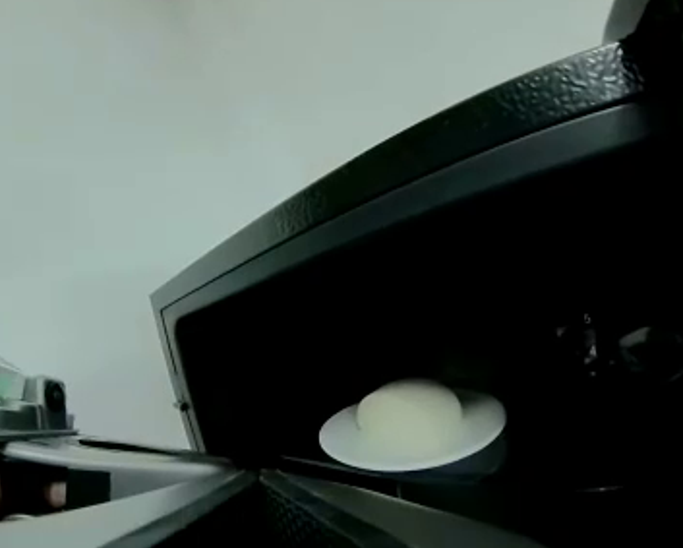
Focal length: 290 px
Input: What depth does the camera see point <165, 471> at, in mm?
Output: It's about 84 mm away.
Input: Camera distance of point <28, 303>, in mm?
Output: Point <28, 303> sits about 335 mm away.
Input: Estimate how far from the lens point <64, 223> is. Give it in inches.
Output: Close to 16.8 in.
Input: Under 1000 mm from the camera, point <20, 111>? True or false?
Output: True.
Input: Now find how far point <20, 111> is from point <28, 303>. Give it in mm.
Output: Somewhere around 478 mm.
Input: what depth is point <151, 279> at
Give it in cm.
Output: I'd say 54.5 cm.
